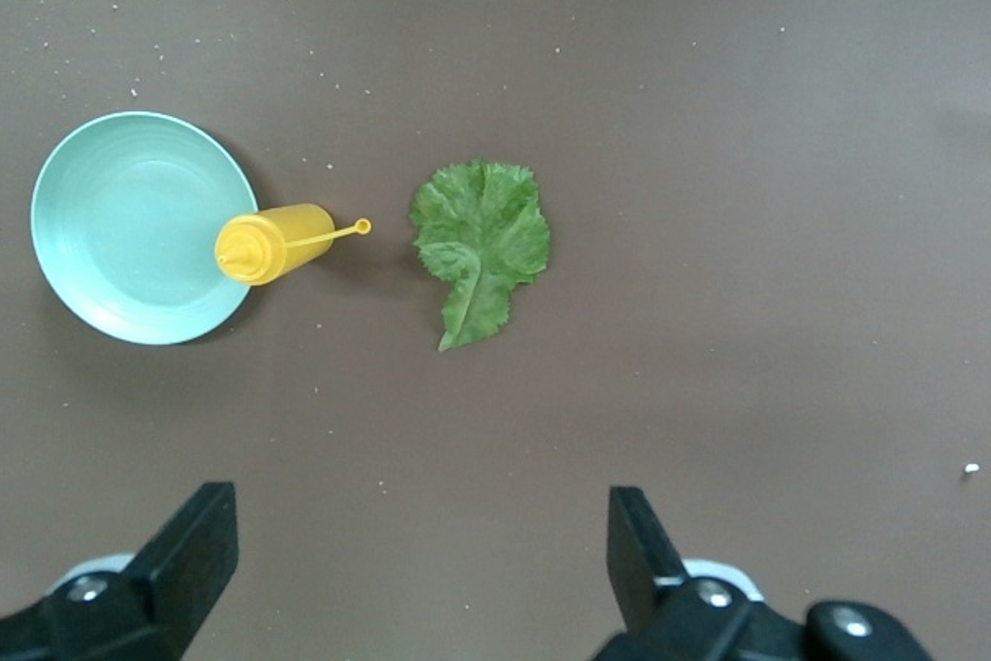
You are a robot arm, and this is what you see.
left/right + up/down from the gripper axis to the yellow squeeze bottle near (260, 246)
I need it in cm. Shift 12.1 centimetres left and 4.6 centimetres up.
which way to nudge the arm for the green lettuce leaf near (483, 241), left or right The green lettuce leaf near (483, 241)? right.
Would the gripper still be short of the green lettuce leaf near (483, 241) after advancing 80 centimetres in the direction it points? no
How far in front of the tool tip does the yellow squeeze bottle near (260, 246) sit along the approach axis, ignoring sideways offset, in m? That'd be 0.251 metres.
